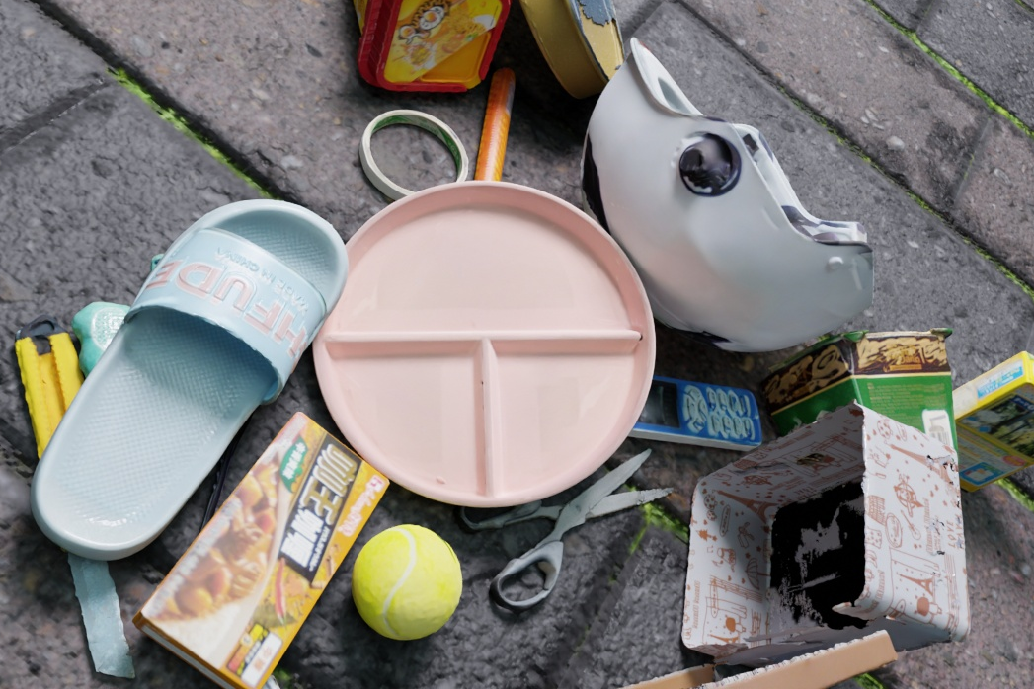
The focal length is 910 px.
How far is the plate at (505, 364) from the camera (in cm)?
61.6
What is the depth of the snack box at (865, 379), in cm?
70.2
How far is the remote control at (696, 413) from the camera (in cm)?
69.2
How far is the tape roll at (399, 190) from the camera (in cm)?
71.3
